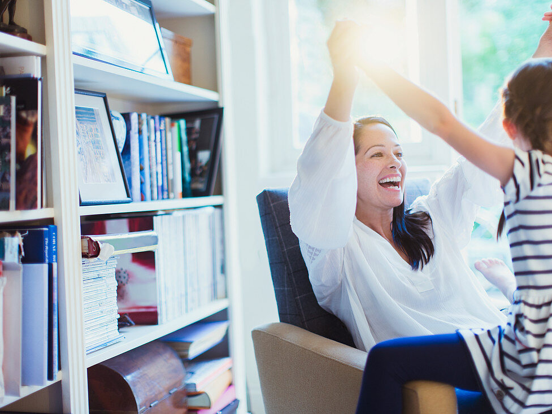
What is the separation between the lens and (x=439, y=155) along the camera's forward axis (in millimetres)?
2116

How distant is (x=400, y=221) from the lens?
1.37 m

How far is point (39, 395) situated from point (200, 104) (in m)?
1.05

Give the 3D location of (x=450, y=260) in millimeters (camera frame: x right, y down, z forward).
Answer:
(441, 136, 1320)

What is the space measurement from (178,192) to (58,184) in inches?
23.3

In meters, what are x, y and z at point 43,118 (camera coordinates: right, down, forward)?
(-0.51, -0.19, 1.13)

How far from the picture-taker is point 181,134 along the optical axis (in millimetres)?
1733

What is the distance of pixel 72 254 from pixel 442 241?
90 cm

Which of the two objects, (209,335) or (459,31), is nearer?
(209,335)

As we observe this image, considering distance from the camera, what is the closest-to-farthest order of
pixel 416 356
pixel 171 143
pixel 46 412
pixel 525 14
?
pixel 416 356 → pixel 46 412 → pixel 171 143 → pixel 525 14

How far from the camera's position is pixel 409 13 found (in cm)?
216

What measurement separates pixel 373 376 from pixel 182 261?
87 cm

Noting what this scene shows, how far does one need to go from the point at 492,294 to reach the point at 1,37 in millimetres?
2010

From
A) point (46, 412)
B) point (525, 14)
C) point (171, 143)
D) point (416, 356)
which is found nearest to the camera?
point (416, 356)

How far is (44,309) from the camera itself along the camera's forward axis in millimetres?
1100

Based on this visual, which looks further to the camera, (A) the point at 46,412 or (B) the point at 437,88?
(B) the point at 437,88

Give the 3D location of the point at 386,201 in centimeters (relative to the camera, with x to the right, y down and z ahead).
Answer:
(28, -1, 131)

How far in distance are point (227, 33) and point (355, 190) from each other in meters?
1.22

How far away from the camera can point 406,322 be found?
1178 mm

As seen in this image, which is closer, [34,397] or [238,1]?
[34,397]

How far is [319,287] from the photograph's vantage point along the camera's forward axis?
1.25 metres

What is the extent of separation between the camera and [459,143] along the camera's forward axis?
2.91 ft

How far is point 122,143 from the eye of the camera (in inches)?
59.3
